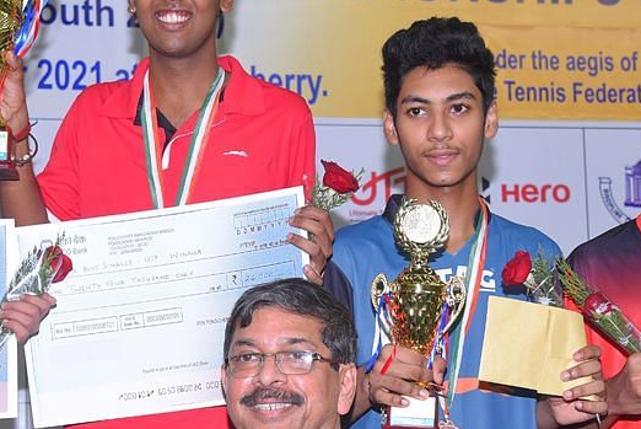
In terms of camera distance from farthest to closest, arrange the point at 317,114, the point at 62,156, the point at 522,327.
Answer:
the point at 317,114 > the point at 62,156 > the point at 522,327

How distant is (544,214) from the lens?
5.18m

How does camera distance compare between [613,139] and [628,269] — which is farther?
[613,139]

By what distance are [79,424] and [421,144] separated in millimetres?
1022

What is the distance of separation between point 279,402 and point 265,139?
1102mm

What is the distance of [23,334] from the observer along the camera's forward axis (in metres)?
3.05

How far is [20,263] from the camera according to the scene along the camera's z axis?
3127mm

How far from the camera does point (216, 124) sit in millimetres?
3359

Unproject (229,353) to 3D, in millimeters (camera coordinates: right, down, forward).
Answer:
(-164, 249, 2480)

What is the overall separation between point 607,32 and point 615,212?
68 cm

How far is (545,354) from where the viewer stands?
2.92 metres

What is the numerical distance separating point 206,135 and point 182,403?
0.65 meters

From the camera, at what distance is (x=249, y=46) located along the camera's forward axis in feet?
16.4

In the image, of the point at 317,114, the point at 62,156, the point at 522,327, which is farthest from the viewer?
the point at 317,114

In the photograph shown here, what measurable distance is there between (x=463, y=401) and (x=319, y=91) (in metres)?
2.12

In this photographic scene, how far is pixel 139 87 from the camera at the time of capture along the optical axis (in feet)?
11.3

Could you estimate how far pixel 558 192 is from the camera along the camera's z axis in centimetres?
520

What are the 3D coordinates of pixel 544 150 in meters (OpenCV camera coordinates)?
(0.82, -0.23, 5.21)

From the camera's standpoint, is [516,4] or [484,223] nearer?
[484,223]

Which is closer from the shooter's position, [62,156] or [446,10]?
[62,156]

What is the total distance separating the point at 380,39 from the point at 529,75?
1.91 feet

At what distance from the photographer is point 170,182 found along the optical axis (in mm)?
3320

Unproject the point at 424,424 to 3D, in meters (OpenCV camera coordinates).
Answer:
(0.21, 0.43, 2.86)
